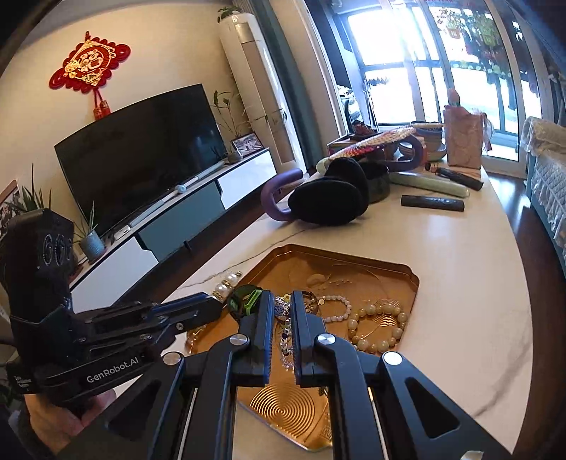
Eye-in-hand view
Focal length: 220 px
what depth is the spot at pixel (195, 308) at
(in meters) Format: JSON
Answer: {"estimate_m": 0.14}
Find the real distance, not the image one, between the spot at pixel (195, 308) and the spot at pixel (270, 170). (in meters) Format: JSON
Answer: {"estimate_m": 1.65}
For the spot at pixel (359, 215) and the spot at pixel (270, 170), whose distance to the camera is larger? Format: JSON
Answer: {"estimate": "spot at pixel (270, 170)"}
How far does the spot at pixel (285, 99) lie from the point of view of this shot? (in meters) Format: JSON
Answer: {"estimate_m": 1.62}
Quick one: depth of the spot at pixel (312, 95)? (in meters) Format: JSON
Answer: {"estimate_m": 1.74}
